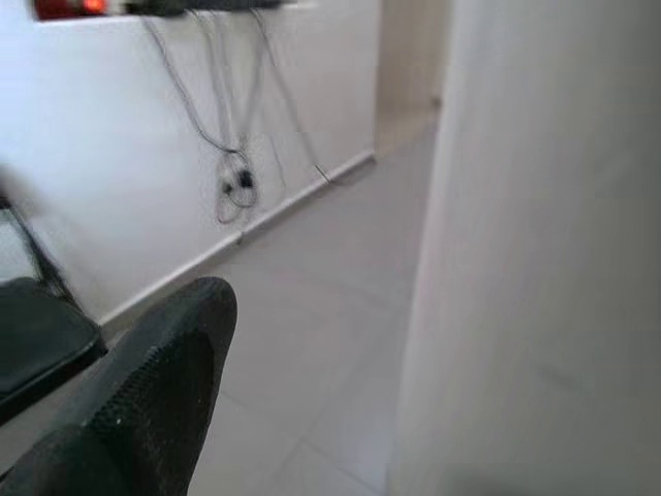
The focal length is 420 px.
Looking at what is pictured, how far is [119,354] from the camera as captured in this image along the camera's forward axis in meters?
0.07

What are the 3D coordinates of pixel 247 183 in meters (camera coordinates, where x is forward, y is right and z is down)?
(1.400, -0.288, -0.196)

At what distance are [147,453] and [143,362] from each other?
1.3 centimetres

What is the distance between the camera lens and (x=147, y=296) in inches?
47.64

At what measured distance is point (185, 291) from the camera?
8.7cm

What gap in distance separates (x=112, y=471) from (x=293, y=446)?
95.8cm

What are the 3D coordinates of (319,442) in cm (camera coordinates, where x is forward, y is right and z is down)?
(92.4, -3.1, 44.4)

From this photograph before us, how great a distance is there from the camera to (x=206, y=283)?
0.09 meters

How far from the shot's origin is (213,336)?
8.4cm

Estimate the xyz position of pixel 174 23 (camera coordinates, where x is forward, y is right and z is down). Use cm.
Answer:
(100.4, -38.5, -52.7)

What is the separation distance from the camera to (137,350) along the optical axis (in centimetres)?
6.6

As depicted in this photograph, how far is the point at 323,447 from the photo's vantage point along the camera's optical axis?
35.98 inches

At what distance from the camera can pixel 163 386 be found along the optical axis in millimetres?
65

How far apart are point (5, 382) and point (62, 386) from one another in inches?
5.62

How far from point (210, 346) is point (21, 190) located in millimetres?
1022

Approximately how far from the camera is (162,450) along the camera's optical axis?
2.54 inches
